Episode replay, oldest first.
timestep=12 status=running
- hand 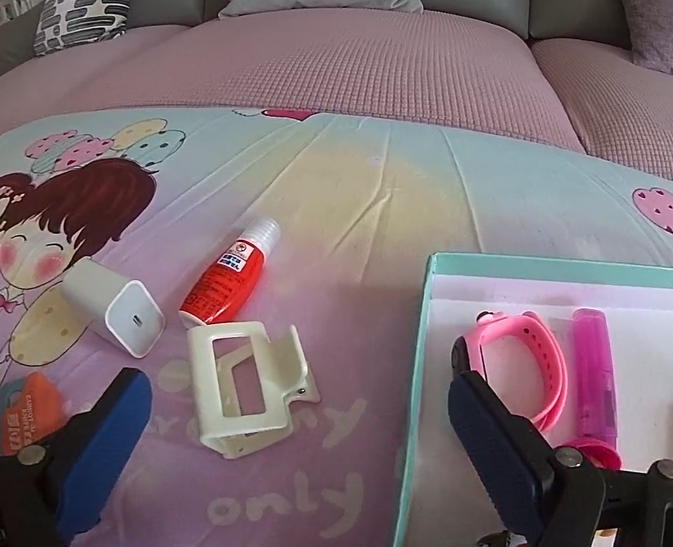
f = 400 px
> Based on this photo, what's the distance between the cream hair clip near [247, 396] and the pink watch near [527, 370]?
Roughly 121mm.
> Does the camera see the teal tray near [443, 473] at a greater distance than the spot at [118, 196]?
No.
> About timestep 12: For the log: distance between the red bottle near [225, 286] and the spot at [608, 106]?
Roughly 493mm.
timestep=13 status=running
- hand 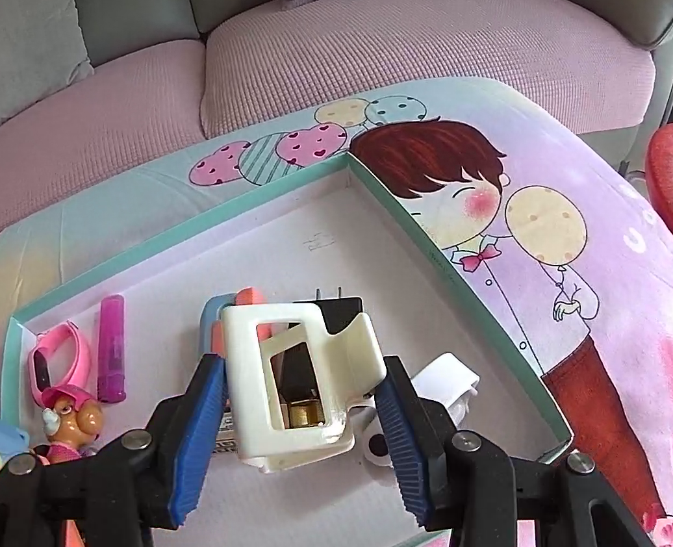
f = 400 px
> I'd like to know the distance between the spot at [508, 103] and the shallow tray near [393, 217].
Roughly 206mm.
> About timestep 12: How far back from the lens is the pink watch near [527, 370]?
Roughly 162mm.
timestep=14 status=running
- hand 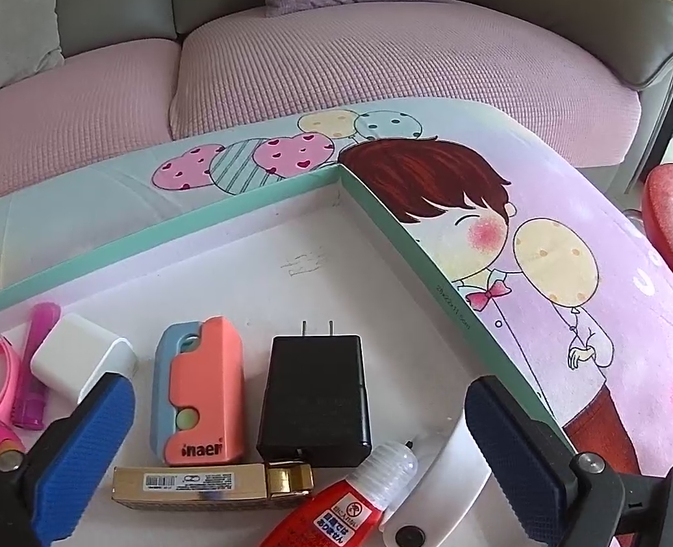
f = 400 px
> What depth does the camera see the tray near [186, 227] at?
Roughly 217mm.
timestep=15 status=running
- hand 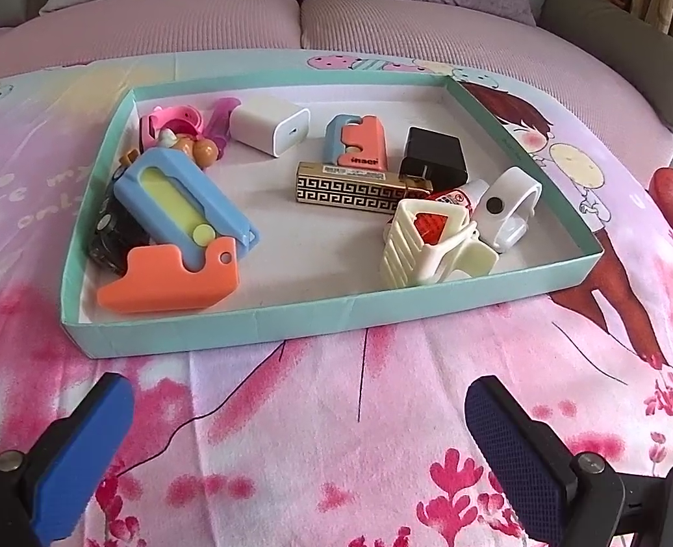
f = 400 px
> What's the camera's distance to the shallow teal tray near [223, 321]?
Roughly 156mm.
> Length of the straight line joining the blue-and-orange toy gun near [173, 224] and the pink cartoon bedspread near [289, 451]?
Roughly 111mm.
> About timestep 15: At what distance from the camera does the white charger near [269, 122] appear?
Roughly 249mm.
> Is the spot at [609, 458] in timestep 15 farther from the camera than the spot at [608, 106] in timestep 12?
No.
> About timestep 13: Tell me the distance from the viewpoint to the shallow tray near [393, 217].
Roughly 248mm.
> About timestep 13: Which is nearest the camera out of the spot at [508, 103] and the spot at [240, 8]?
The spot at [508, 103].
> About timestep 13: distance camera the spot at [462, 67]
Roughly 440mm.
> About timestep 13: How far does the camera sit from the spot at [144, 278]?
Roughly 264mm.
